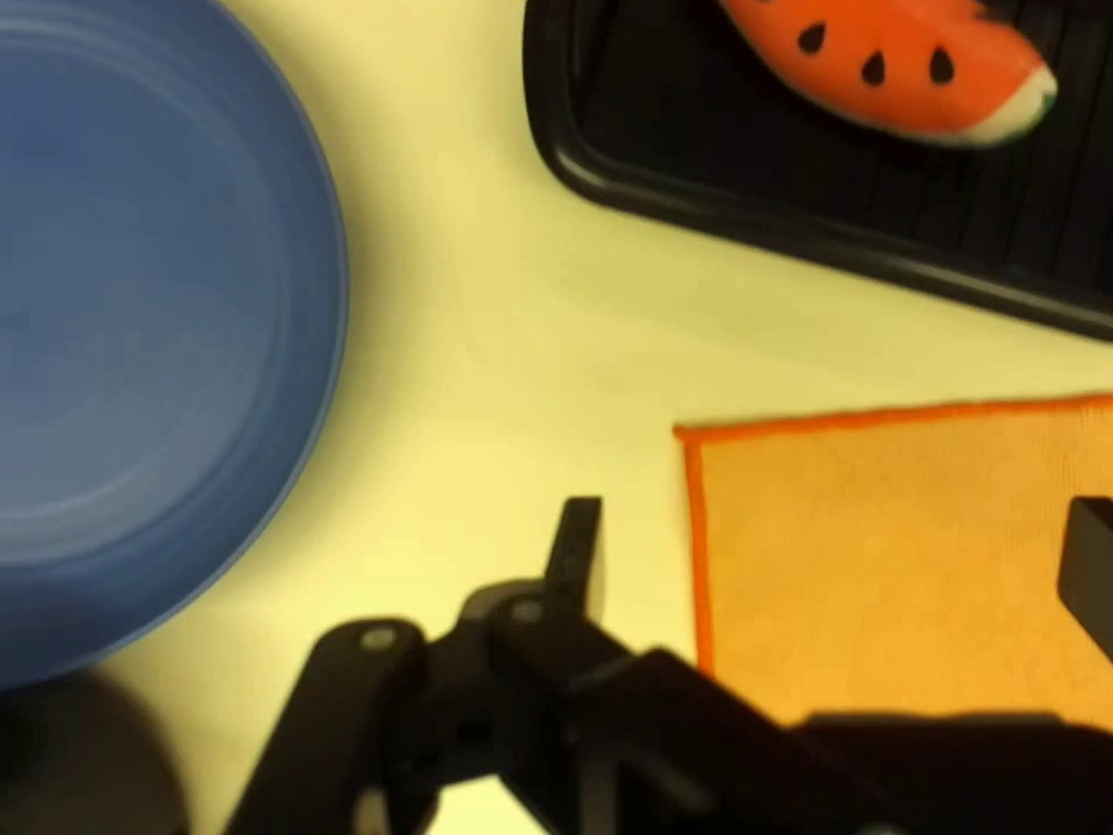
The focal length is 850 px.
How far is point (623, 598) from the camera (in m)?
0.30
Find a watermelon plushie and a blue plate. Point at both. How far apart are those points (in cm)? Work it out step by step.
Watermelon plushie: at (903, 70), depth ≈ 26.3 cm
Blue plate: at (92, 267), depth ≈ 29.6 cm
Gap in the image plane ≈ 27.8 cm
Depth gap = 29.6 − 26.3 = 3.3 cm
Straight-line distance = √(gap in the image plane² + depth gap²) = √(27.8² + 3.3²) = 28.0 cm
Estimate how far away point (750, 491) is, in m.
0.30
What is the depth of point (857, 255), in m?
0.28
